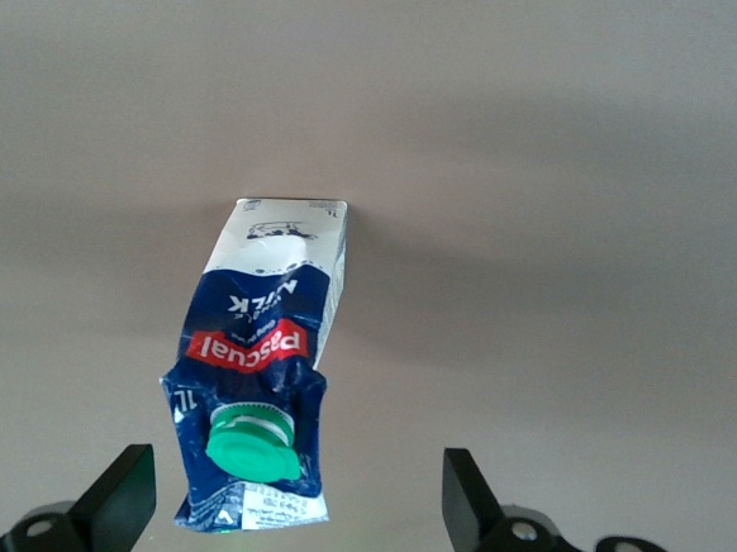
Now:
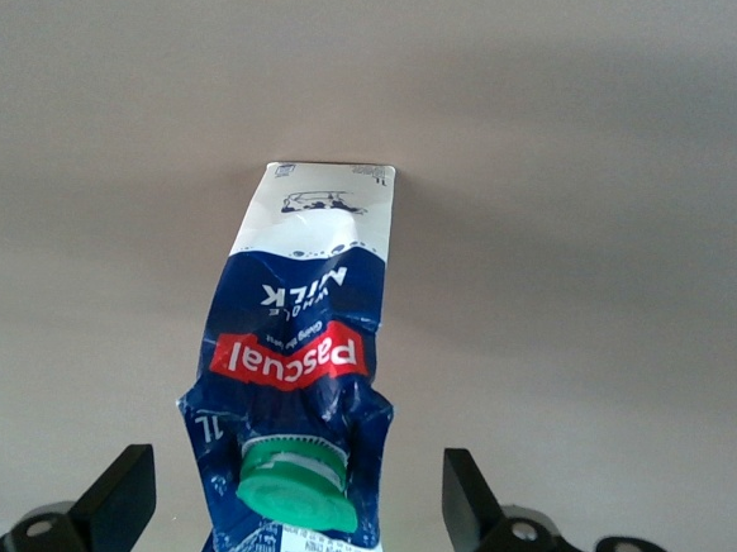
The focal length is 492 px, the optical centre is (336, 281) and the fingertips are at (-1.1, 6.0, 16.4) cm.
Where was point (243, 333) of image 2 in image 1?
[213, 330]
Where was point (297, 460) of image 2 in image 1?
[253, 421]
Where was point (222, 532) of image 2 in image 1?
[195, 486]
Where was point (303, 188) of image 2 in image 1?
[266, 219]
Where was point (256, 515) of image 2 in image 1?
[223, 474]
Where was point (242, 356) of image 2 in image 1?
[212, 347]
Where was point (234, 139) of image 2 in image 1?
[209, 179]
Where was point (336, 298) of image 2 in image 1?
[286, 302]
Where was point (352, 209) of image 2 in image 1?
[305, 235]
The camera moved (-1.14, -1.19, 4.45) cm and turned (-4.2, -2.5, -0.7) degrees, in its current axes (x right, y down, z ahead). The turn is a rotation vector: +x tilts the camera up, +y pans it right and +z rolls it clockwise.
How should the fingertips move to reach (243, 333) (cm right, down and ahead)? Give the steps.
Match in image 1: (213, 330)
Lens distortion: small
Without the rotation = (213, 330) rotated by (4.2, 2.5, 0.7) degrees = (236, 292)
Shift in y = 292 - 333 = -41 px
Pixels from centre = 292 - 281 = 11 px
Depth = (focal length · move down - pixels from centre · move ahead) / shift = (492 · (-1.19) - 11 · 4.45) / (-41) = (-585.48 - 48.95) / (-41) = -634.43 / (-41) = 15.5 cm
Right of the camera = (x - centre x) · depth / focal length = (243 - 336) · 15.5 / 492 = -2.9 cm
Down from the camera = (y - centre y) · depth / focal length = (333 - 281) · 15.5 / 492 = 1.6 cm
From the fingertips = (right, down, depth) - fingertips = (-2.9, 1.6, 15.5) - (-1.1, 6.0, 16.4) = (-1.8, -4.4, -0.9) cm
Between the fingers? no
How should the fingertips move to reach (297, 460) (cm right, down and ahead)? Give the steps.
Match in image 1: (253, 421)
Lens distortion: small
Without the rotation = (253, 421) rotated by (4.2, 2.5, 0.7) degrees = (275, 381)
Shift in y = 381 - 460 = -79 px
Pixels from centre = 381 - 281 = 100 px
Depth = (focal length · move down - pixels from centre · move ahead) / shift = (492 · (-1.19) - 100 · 4.45) / (-79) = (-585.48 - 445) / (-79) = -1030.48 / (-79) = 13.0 cm
Right of the camera = (x - centre x) · depth / focal length = (297 - 336) · 13.0 / 492 = -1.0 cm
Down from the camera = (y - centre y) · depth / focal length = (460 - 281) · 13.0 / 492 = 4.7 cm
From the fingertips = (right, down, depth) - fingertips = (-1.0, 4.7, 13.0) - (-1.1, 6.0, 16.4) = (0.1, -1.3, -3.4) cm
Between the fingers? maybe
